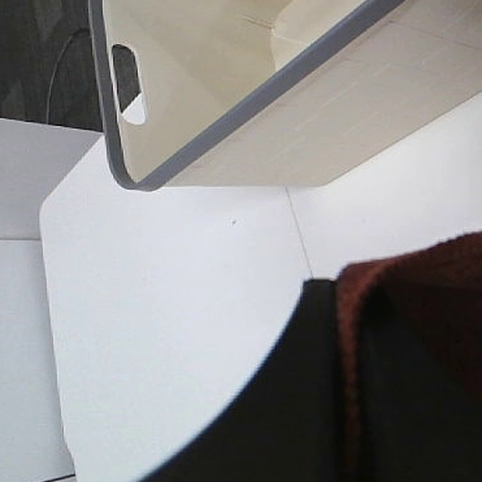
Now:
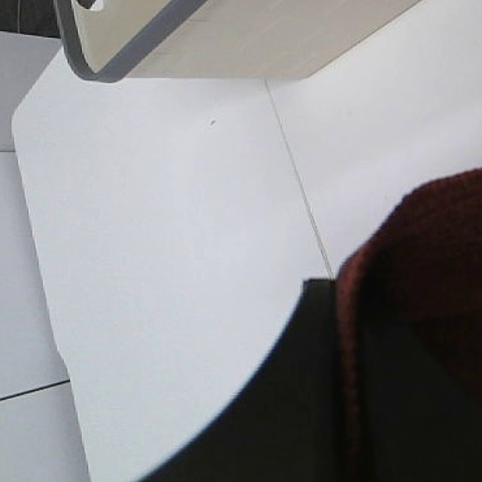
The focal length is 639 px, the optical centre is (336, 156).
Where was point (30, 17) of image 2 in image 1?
[59, 105]
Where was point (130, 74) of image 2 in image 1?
[167, 184]
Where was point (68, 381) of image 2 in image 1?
[73, 475]
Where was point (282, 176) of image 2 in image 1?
[298, 276]
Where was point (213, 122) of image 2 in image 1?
[235, 222]
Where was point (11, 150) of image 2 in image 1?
[36, 238]
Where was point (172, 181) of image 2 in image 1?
[191, 276]
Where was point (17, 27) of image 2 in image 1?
[46, 115]
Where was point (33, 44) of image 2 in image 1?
[68, 137]
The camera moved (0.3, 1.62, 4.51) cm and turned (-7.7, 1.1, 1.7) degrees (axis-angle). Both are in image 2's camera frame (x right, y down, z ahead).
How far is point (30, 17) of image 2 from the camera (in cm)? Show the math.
In image 1: (59, 105)
Lens distortion: small
Corrected for the turn = (59, 105) rotated by (7.7, -1.1, -1.7) degrees = (36, 25)
Disparity in y = 25 - 17 = 8 px, too small to triangulate
Estimated depth ≈ 277.8 cm
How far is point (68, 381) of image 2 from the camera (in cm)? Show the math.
In image 1: (73, 475)
Lens distortion: small
Corrected for the turn = (73, 475) rotated by (7.7, -1.1, -1.7) degrees = (82, 383)
Disparity in x = 82 - 68 = 14 px
Pixels from centre = 82 - 336 = -254 px
Depth = (focal length * move right - pixels from centre * move ahead) / disparity = (639 * 0.3 - (-254) * 4.51) / 14 = (191.7 - (-1145.54)) / 14 = 1337.24 / 14 = 95.5 cm
